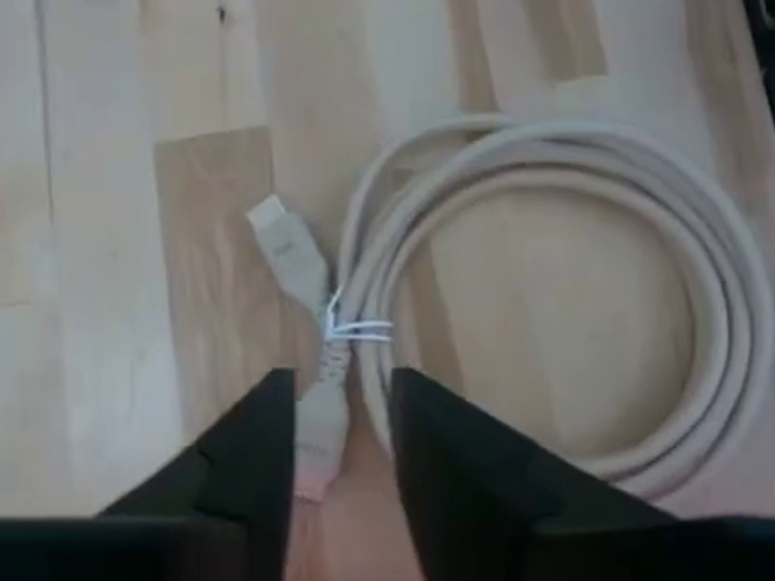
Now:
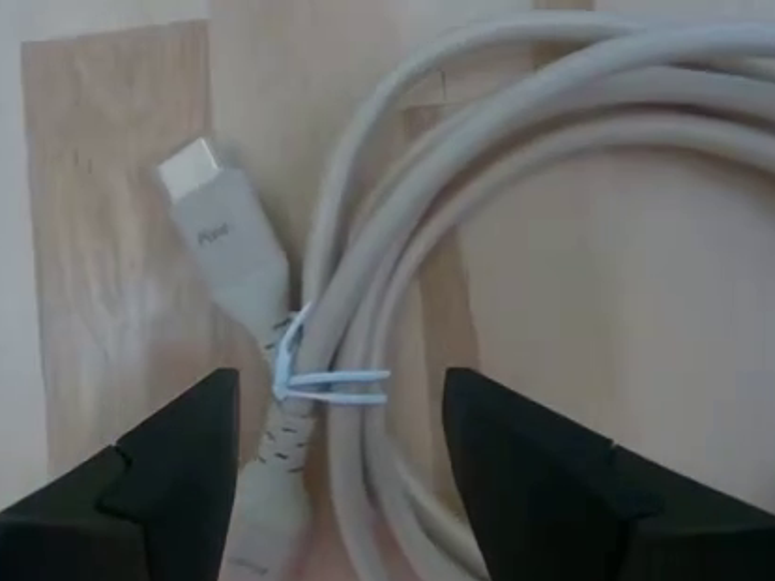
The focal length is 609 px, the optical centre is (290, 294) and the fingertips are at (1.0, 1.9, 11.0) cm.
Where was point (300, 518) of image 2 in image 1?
[345, 415]
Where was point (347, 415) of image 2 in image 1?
[369, 347]
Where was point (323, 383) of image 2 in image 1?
[354, 328]
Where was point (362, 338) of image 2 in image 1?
[375, 302]
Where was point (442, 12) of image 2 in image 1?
[409, 114]
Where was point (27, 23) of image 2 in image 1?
[156, 132]
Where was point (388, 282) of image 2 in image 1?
[389, 269]
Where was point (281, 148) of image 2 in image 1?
[319, 199]
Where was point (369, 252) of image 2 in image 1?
[377, 253]
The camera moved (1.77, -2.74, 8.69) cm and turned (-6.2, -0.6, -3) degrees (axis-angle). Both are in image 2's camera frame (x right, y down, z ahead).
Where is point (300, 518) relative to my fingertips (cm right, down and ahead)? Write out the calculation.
Match in image 1: (345, 415)
Lens distortion: small
Without the rotation = (345, 415) rotated by (6.2, 0.6, 3) degrees = (346, 351)
Parallax in y = 351 − 518 = -167 px
Pixels from centre = 351 − 294 = 57 px
Depth = (focal length × move down − pixels from centre × move ahead) ÷ parallax = (609 × (-2.74) − 57 × 8.69) ÷ (-167) = (-1668.66 − 495.33) ÷ (-167) = -2163.99 ÷ (-167) = 13.0 cm
Right of the camera = (x − centre x) × depth ÷ focal length = (300 − 290) × 13.0 ÷ 609 = 0.2 cm
Down from the camera = (y − centre y) × depth ÷ focal length = (518 − 294) × 13.0 ÷ 609 = 4.8 cm
Offset = (right, down, depth) − fingertips = (0.2, 4.8, 13.0) − (1.0, 1.9, 11.0) = (-0.8, 2.9, 2.0) cm
Between the fingers? no
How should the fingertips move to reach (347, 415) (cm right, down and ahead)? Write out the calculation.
Match in image 1: (369, 347)
Lens distortion: small
Without the rotation = (369, 347) rotated by (6.2, 0.6, 3) degrees = (374, 285)
Parallax in y = 285 − 415 = -130 px
Pixels from centre = 285 − 294 = -9 px
Depth = (focal length × move down − pixels from centre × move ahead) ÷ parallax = (609 × (-2.74) − (-9) × 8.69) ÷ (-130) = (-1668.66 − (-78.21)) ÷ (-130) = -1590.45 ÷ (-130) = 12.2 cm
Right of the camera = (x − centre x) × depth ÷ focal length = (347 − 290) × 12.2 ÷ 609 = 1.1 cm
Down from the camera = (y − centre y) × depth ÷ focal length = (415 − 294) × 12.2 ÷ 609 = 2.4 cm
Offset = (right, down, depth) − fingertips = (1.1, 2.4, 12.2) − (1.0, 1.9, 11.0) = (0.1, 0.5, 1.2) cm
Between the fingers? maybe
